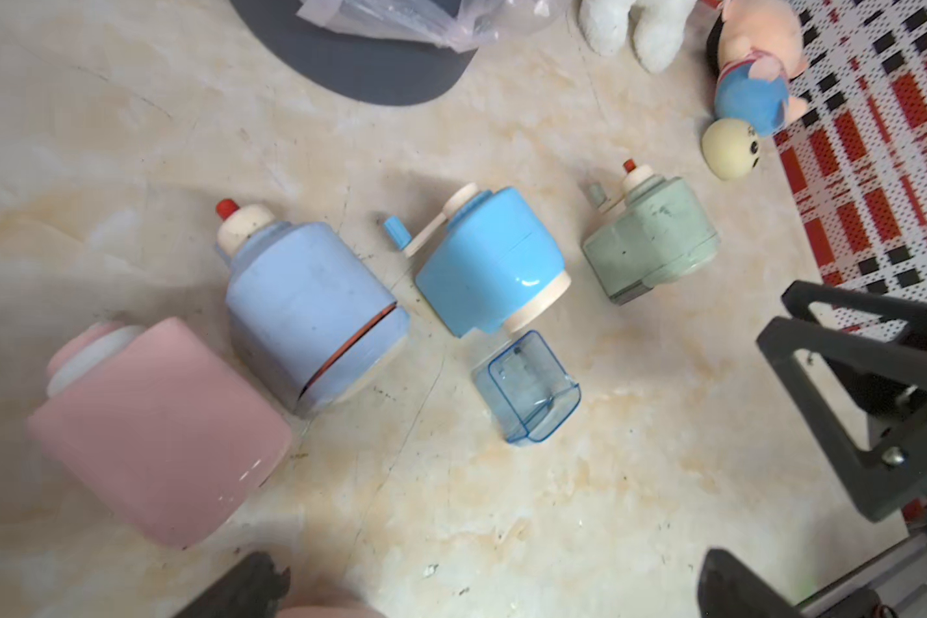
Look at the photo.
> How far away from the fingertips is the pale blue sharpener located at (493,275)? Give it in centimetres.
16.4
